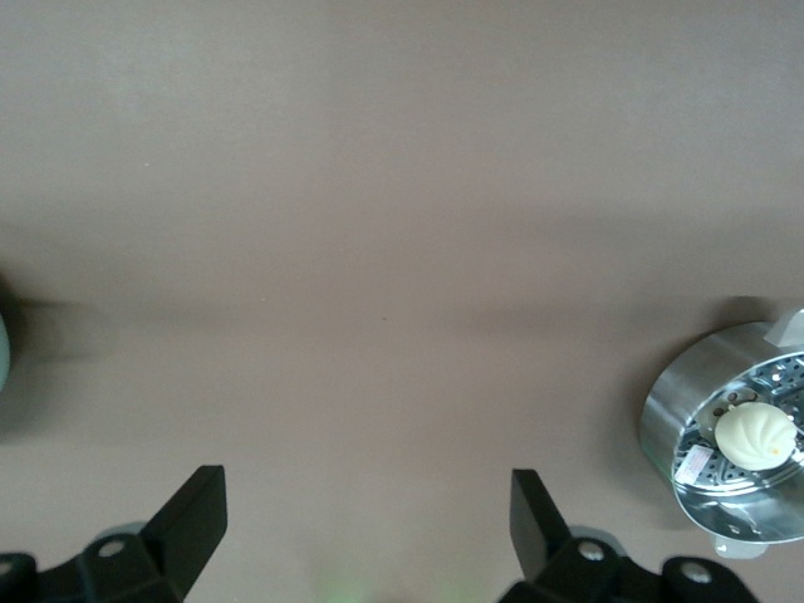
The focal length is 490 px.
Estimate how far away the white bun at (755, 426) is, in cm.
55.5
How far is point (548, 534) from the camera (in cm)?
11.4
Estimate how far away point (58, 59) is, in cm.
44.5
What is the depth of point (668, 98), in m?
0.458
